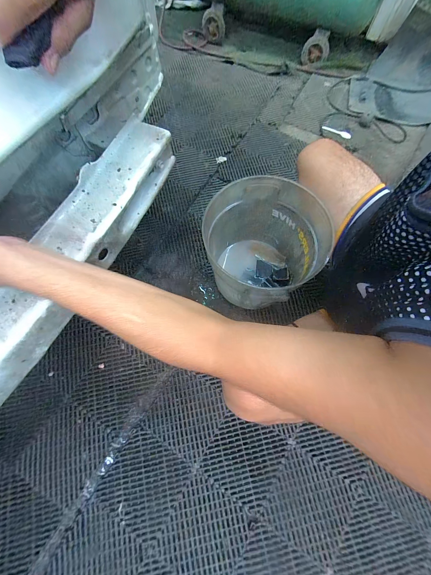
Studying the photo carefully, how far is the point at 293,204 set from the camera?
59.2 cm

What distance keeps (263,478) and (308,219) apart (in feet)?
2.360

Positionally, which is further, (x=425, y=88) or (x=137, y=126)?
(x=425, y=88)

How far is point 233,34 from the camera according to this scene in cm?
121.6

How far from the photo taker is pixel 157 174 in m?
0.426

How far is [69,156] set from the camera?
1.340 feet

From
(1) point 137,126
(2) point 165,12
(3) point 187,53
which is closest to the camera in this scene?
(1) point 137,126

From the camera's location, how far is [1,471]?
0.598 metres

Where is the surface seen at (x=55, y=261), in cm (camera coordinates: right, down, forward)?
(-17.4, -2.8, 24.2)

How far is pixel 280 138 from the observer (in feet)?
3.270

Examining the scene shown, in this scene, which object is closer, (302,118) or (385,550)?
(385,550)

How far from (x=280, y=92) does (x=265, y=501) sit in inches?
63.32

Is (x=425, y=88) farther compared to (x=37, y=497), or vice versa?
(x=425, y=88)

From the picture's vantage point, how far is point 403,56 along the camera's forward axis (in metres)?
1.008

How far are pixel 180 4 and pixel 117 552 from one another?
2.495 metres

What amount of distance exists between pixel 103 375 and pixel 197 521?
0.468 metres

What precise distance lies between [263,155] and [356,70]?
2.320ft

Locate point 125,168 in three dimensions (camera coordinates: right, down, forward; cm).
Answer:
(-14.8, -19.7, 36.6)

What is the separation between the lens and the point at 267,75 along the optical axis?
3.640 ft

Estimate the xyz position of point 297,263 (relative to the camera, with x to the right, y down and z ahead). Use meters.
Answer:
(0.261, -0.076, 0.683)

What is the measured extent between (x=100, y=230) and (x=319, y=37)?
1487mm

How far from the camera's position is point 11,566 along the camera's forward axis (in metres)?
0.543

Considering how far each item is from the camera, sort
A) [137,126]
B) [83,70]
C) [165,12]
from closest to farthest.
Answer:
[83,70], [137,126], [165,12]
